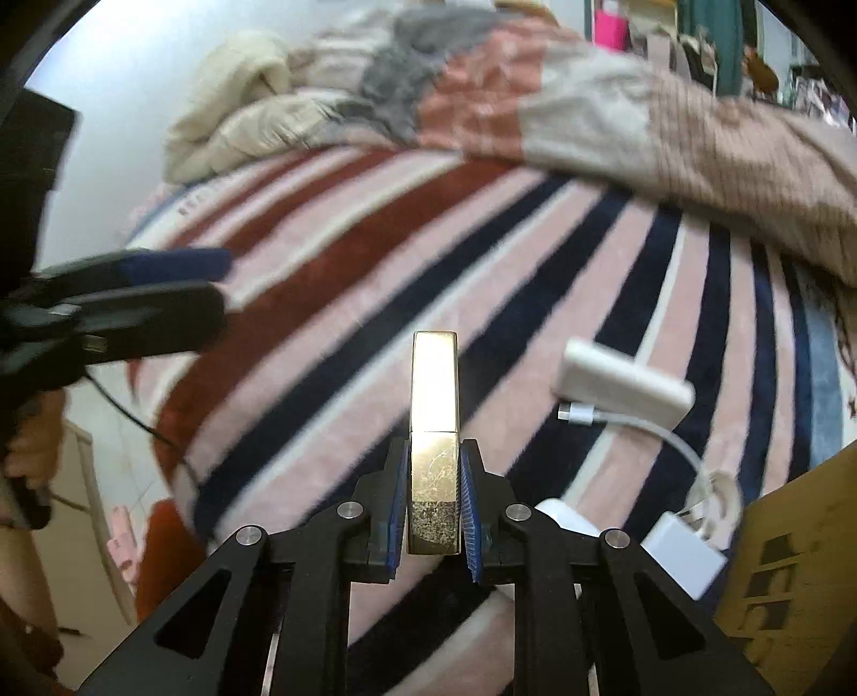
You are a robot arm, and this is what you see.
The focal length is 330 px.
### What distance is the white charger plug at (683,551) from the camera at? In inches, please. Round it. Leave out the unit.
4

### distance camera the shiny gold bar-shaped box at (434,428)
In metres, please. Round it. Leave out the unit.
0.11

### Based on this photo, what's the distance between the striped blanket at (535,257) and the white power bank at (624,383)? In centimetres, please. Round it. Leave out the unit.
14

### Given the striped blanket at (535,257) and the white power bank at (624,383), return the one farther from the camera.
striped blanket

